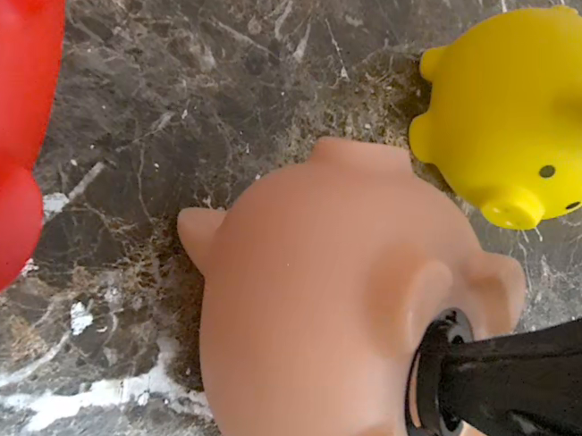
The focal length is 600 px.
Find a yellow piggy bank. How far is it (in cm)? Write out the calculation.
Pixel: (500, 130)
Edges: (505, 13), (519, 228)
Apparent size = sqrt((519 - 505)**2 + (228 - 13)**2) = 215 px
Actual size ~ 11.3 cm
Depth = focal length * actual size / apparent size = 600 * 11.3 / 215 = 31.5 cm
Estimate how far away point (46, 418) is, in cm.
20.3
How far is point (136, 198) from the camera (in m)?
0.235
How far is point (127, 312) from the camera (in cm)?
22.8
